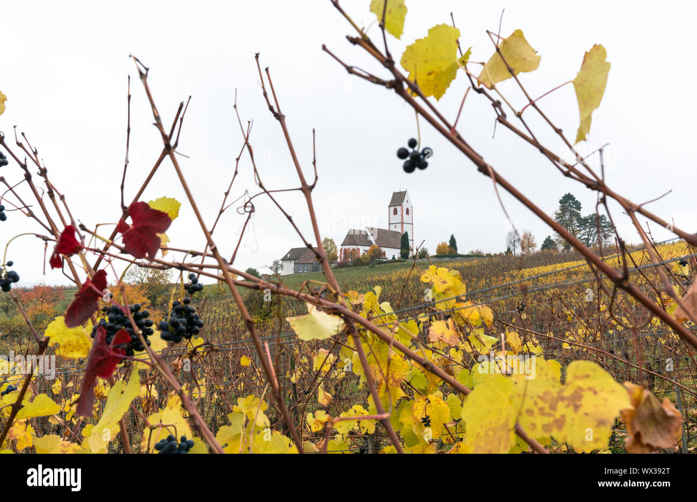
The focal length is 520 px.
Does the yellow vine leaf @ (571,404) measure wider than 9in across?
No.
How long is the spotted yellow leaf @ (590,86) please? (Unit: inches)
4.2in.
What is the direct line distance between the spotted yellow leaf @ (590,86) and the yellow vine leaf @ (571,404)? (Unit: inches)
13.3in.
